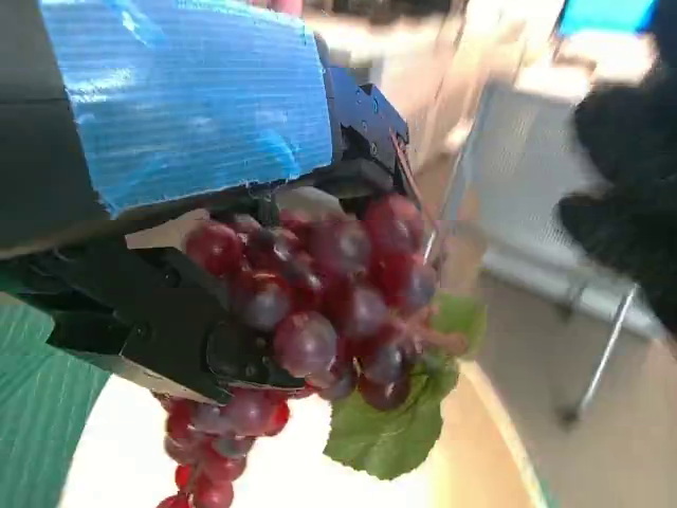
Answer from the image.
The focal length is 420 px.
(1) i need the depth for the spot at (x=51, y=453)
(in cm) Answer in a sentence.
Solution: The distance between the lens and the spot at (x=51, y=453) is 25.8 centimetres.
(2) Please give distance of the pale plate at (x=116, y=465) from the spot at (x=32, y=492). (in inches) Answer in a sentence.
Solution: Measured in 3D, the distance from the pale plate at (x=116, y=465) to the spot at (x=32, y=492) is 2.8 inches.
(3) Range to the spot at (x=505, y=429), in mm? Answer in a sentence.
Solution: From the lens, the spot at (x=505, y=429) is about 242 millimetres away.
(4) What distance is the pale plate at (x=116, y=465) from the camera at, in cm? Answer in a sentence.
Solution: From where the picture was taken, the pale plate at (x=116, y=465) is about 21.6 centimetres away.
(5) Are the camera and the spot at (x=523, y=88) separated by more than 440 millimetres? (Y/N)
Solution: Y
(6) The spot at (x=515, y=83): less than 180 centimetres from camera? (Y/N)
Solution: Y
